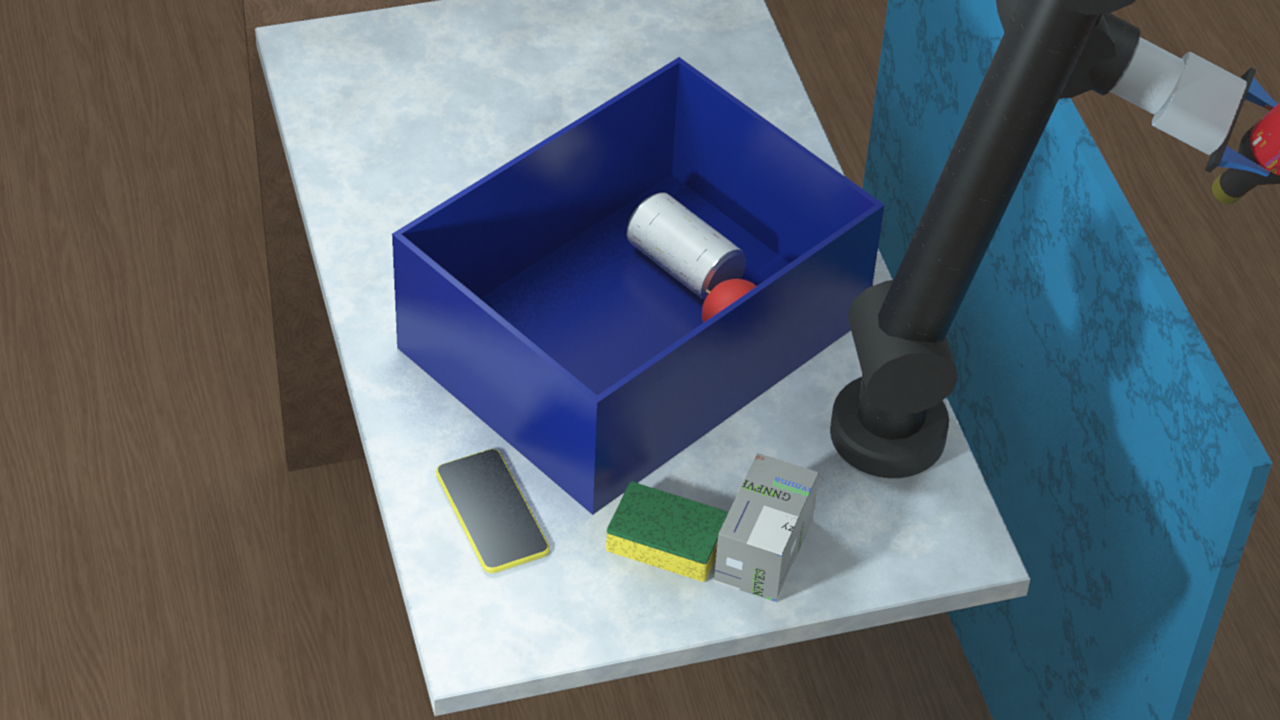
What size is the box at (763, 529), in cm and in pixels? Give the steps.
Physical size ≈ 13.2 cm
Edge pixels: (738, 588), (793, 464)
Size in the image = √((793 − 738)² + (588 − 464)²) = 136 px
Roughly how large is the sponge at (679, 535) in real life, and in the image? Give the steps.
Physical size ≈ 10.5 cm
Edge pixels: (614, 514), (716, 547)
Size in the image = √((716 − 614)² + (547 − 514)²) = 107 px
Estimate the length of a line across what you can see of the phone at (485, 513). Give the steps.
Physical size ≈ 6.8 cm
Edge pixels: (462, 525), (522, 495)
Size in the image = √((522 − 462)² + (525 − 495)²) = 67 px
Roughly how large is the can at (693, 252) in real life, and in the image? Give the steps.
Physical size ≈ 12.6 cm
Edge pixels: (636, 209), (728, 279)
Size in the image = √((728 − 636)² + (279 − 209)²) = 116 px
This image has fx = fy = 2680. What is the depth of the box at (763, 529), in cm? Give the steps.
Depth = focal length × physical size ÷ size in the image = 2680 × 13.2 ÷ 136 = 260.1 cm
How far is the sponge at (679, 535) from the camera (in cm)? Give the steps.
Depth = focal length × physical size ÷ size in the image = 2680 × 10.5 ÷ 107 = 263.0 cm
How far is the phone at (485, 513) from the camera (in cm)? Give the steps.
Depth = focal length × physical size ÷ size in the image = 2680 × 6.8 ÷ 67 = 272.0 cm
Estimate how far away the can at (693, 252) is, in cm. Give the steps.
Depth = focal length × physical size ÷ size in the image = 2680 × 12.6 ÷ 116 = 291.1 cm
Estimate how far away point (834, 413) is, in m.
2.720
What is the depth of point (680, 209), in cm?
286.0
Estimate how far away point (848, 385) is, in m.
2.743
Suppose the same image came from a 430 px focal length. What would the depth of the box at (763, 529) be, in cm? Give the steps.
Depth = focal length × physical size ÷ size in the image = 430 × 13.2 ÷ 136 = 41.7 cm
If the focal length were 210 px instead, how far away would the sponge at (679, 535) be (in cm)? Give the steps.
Depth = focal length × physical size ÷ size in the image = 210 × 10.5 ÷ 107 = 20.6 cm
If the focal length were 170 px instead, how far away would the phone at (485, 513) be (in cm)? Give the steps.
Depth = focal length × physical size ÷ size in the image = 170 × 6.8 ÷ 67 = 17.3 cm
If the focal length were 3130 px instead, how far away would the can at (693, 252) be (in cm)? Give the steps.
Depth = focal length × physical size ÷ size in the image = 3130 × 12.6 ÷ 116 = 340.0 cm
